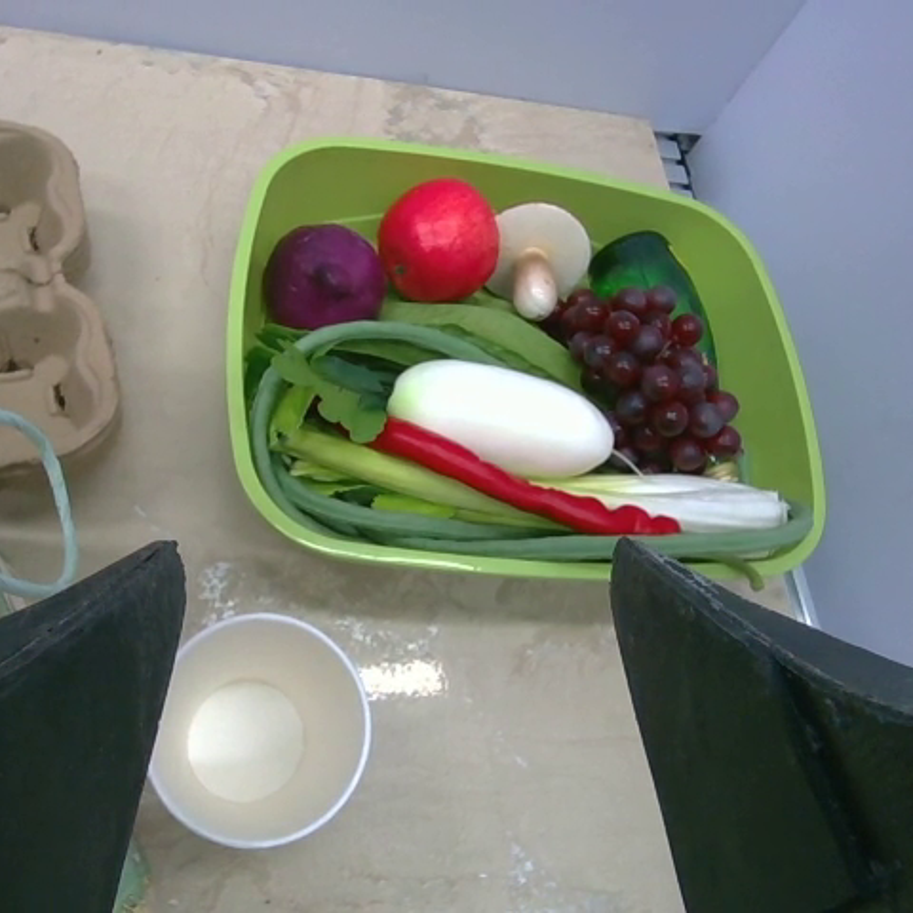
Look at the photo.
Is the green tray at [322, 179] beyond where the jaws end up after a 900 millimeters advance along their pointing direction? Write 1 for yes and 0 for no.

0

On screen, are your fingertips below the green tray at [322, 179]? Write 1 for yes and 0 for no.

1

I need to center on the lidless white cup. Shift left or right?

Left

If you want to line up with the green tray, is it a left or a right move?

Left

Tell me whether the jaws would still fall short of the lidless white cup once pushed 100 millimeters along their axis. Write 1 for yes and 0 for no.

0

